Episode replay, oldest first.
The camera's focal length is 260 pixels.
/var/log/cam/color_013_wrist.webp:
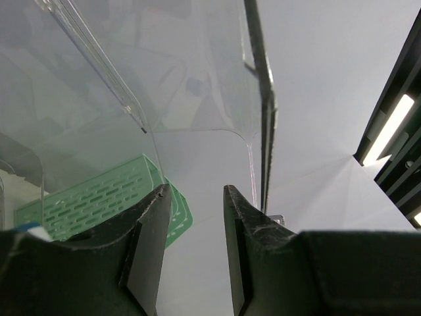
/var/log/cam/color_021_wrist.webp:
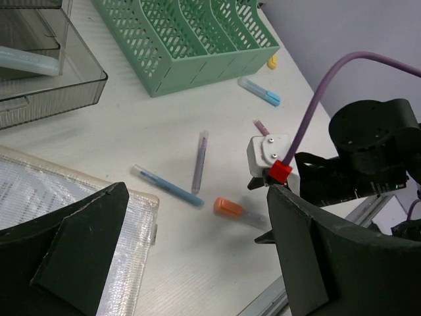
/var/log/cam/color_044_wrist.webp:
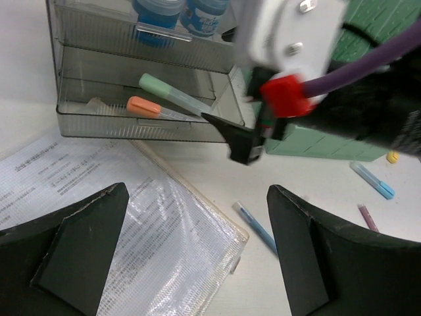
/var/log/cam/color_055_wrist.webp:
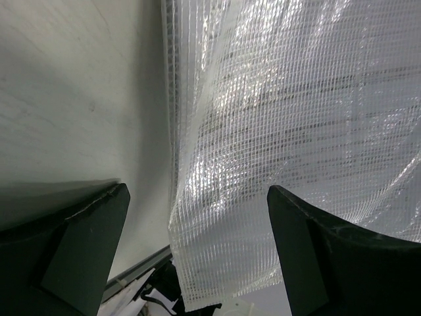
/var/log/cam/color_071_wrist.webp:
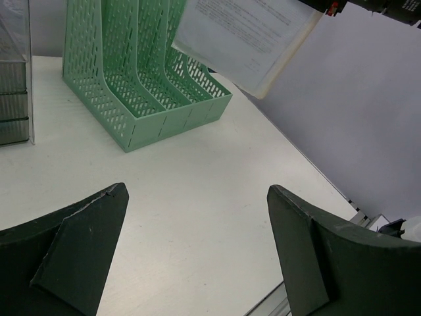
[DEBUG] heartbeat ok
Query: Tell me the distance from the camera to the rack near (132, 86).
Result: About 683 millimeters.
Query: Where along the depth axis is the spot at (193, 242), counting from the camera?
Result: About 450 millimeters.
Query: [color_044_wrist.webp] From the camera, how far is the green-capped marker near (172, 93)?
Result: About 386 millimeters.
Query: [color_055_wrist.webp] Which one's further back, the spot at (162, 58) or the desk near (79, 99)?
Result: The spot at (162, 58).
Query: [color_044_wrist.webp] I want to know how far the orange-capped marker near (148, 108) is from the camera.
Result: About 356 millimeters.
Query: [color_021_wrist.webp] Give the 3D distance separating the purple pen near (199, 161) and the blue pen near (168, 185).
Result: About 75 millimeters.
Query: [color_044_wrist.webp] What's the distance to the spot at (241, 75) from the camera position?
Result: About 605 millimeters.
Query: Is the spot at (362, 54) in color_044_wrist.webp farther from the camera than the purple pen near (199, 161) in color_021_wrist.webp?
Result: Yes.
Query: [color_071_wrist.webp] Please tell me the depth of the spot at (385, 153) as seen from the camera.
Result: About 714 millimeters.
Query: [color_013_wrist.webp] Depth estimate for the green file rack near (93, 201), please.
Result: About 474 millimeters.
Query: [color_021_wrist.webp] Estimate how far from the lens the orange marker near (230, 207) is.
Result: About 408 millimeters.
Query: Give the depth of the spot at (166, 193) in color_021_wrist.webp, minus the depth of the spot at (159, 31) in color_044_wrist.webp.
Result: 66 millimeters.
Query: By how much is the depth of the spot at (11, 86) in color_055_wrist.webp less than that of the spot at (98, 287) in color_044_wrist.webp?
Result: 53 millimeters.
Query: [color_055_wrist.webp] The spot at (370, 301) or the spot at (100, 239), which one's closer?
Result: The spot at (370, 301).
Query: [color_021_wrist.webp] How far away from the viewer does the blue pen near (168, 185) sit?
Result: About 376 millimeters.
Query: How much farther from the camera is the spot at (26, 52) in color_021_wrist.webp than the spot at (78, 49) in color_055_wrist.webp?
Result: 213 millimeters.
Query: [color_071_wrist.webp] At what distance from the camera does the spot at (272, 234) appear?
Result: About 536 millimeters.
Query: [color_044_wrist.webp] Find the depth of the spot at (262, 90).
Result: About 127 millimeters.
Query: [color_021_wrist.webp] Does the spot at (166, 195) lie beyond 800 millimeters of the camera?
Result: No.
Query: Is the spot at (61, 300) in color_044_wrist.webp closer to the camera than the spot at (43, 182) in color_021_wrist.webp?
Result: Yes.
